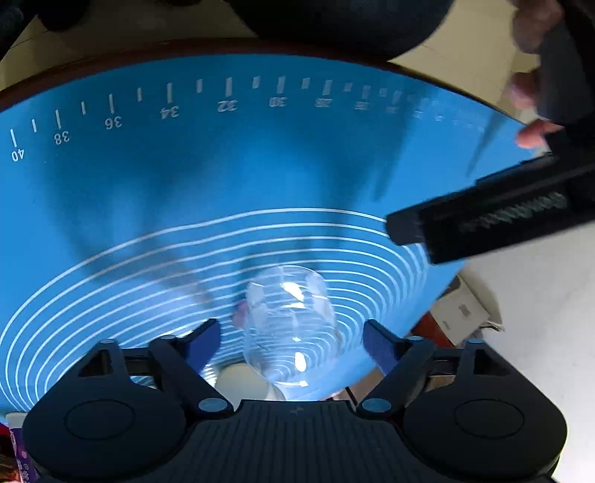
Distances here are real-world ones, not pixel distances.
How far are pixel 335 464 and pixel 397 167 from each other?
133mm

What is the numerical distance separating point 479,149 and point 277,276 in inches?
6.31

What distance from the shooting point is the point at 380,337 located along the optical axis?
0.11 meters

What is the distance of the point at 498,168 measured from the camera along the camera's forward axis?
18.1cm

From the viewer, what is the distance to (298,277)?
152 mm

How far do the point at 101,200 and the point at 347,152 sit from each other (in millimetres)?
100

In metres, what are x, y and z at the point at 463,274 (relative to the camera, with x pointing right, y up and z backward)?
(0.774, -0.070, -1.155)

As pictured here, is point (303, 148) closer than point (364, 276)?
Yes

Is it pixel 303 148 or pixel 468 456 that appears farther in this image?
pixel 303 148

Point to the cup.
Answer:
(290,327)

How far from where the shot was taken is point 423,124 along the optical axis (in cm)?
11.6

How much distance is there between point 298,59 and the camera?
7.3 centimetres

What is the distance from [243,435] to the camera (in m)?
0.05

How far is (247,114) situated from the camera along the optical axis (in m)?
0.08

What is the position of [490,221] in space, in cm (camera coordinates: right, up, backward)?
(5.6, 1.1, -6.8)

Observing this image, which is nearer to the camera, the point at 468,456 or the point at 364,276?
the point at 468,456

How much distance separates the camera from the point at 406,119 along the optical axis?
0.359ft

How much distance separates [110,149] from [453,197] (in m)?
0.11
